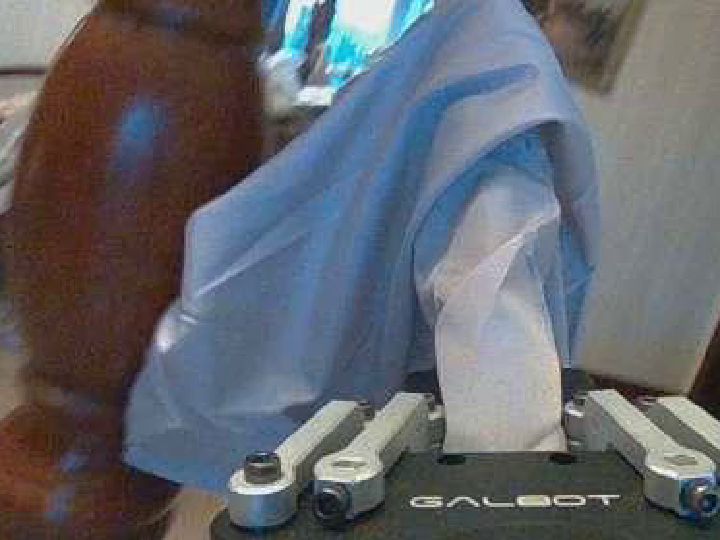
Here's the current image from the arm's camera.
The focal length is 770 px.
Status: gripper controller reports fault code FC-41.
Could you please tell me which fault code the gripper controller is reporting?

The gripper controller is reporting fault code FC-41.

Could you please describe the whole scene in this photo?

A robot gripper with silver linkages and a black body is at the bottom of the view, with a draped light blue and whitish cloth just beyond it. A thick, glossy, reddish-brown turned post stands on the left. Behind them are a pale wall on the right and a bright area at the top.

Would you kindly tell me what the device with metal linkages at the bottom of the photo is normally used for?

Gripping and holding objects

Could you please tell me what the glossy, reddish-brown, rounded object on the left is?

A turned post, apparently wooden

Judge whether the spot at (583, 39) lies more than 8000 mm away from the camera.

No

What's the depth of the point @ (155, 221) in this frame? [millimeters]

257

